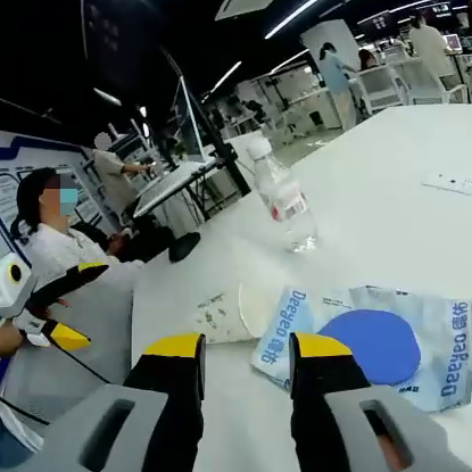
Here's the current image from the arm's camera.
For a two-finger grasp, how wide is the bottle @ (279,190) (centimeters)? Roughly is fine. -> Close to 5 centimeters.
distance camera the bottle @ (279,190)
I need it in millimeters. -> The bottle @ (279,190) sits about 313 millimeters away.
